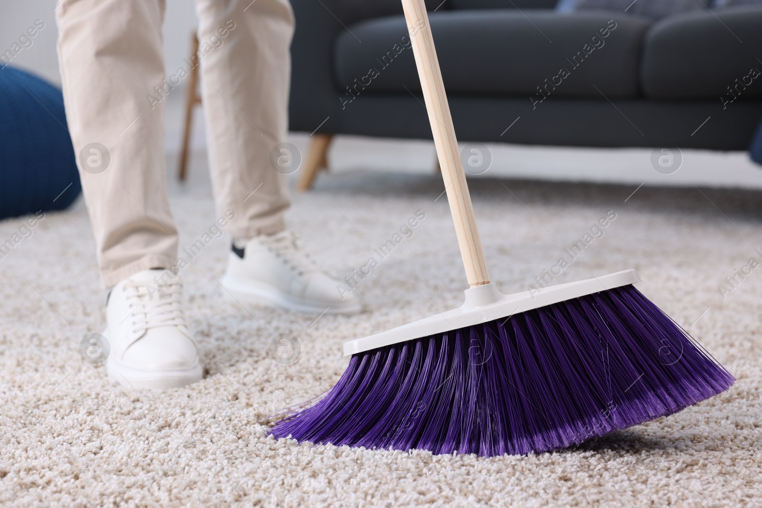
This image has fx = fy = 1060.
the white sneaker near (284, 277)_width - 0.1 m.
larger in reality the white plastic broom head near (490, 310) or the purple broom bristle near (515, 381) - The purple broom bristle.
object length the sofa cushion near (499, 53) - 0.6 m.
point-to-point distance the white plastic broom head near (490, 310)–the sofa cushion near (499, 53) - 1.3 m.
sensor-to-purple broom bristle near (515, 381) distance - 1.0 m.
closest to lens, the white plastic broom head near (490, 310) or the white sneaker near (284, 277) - The white plastic broom head.
